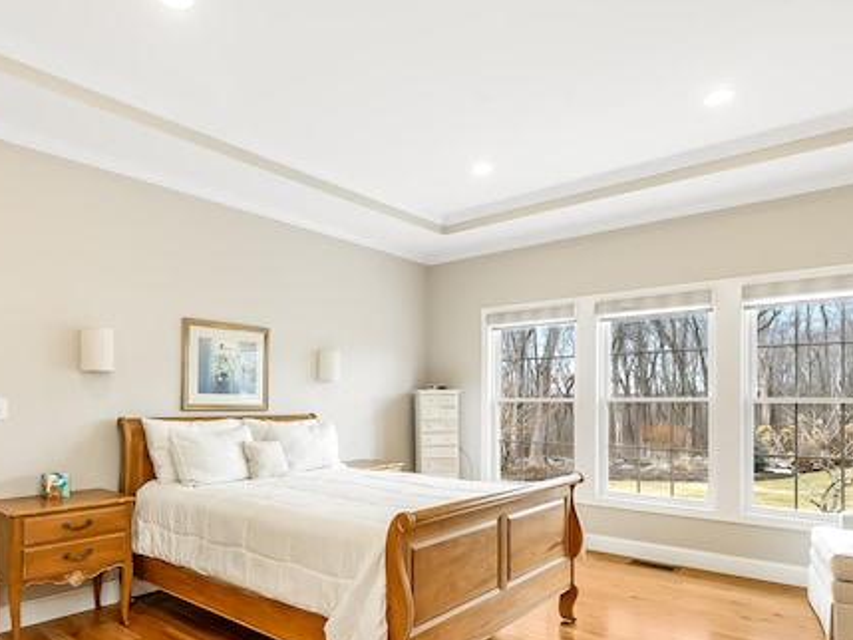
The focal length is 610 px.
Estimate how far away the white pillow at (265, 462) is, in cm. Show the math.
Edge pixels: (245, 459), (287, 459)
Actual size: about 26.9 cm
Size in pixels = 287 - 245 = 42 px
Depth = focal length * actual size / size in pixels = 610 * 26.9 / 42 = 390.7 cm
